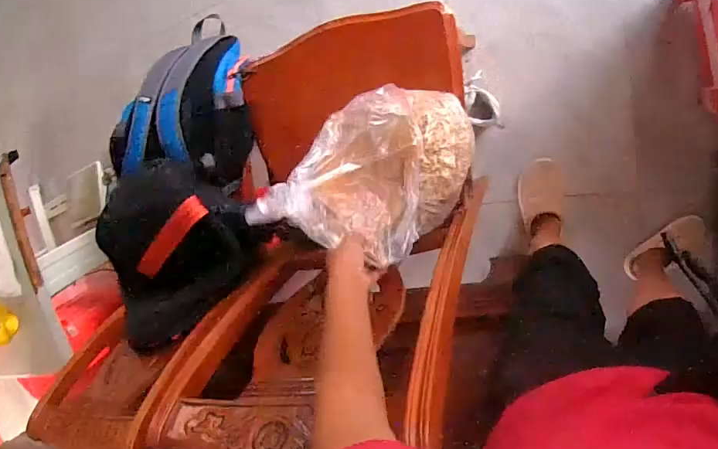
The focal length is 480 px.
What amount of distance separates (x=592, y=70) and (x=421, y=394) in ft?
3.318

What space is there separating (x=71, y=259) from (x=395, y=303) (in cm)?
99.6

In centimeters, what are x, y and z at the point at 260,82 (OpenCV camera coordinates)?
(-20.2, -28.3, 90.5)

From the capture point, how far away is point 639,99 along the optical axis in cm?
103.6

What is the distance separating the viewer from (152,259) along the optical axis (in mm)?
967

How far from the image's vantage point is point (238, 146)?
3.166ft

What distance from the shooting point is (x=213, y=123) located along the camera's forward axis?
37.42 inches

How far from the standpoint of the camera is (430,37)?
0.787 m

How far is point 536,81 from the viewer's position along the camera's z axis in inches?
46.68

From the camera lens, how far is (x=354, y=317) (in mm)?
501

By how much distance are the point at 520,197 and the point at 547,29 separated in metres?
0.471

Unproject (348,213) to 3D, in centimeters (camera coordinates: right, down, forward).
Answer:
(-1.6, -1.7, 69.8)

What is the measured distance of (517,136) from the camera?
1.237 m

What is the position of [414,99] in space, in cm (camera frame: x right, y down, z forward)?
(8.0, -20.2, 74.7)

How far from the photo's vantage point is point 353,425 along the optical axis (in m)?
0.364
